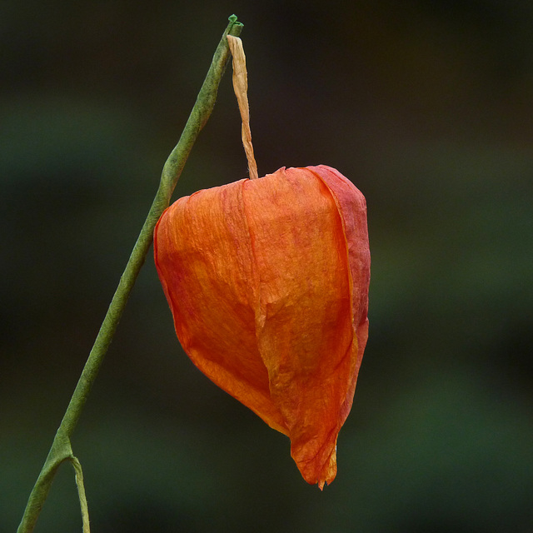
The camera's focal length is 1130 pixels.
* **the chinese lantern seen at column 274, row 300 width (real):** 3.4 centimeters
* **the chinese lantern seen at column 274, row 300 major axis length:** 5.3 centimeters
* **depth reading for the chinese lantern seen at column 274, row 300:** 18.3 centimeters
